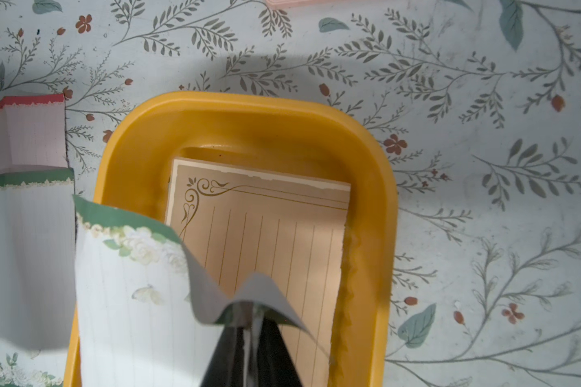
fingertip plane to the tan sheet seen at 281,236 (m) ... 0.095
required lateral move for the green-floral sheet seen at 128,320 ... left
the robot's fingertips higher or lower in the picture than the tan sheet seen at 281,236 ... lower
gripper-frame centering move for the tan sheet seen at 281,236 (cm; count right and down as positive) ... 1.7, 3.2
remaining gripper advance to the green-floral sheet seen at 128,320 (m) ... 0.014
